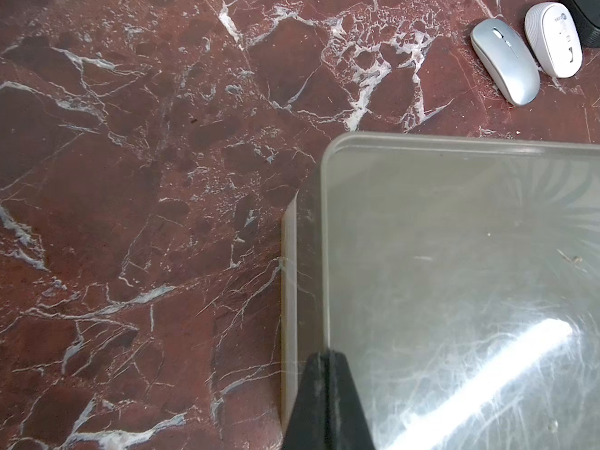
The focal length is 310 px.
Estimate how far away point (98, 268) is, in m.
0.273
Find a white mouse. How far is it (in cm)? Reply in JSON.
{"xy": [550, 27], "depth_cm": 39.0}
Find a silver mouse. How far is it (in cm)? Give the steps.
Location: (498, 44)
Endpoints: (483, 21), (532, 99)
Size in the image = sqrt((532 - 483)^2 + (99 - 21)^2) = 92 px
True size: about 11.0 cm
Distance from the camera = focal length * true size / size in the image = 310 * 11.0 / 92 = 37.1 cm
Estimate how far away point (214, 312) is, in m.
0.286
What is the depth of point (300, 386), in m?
0.080
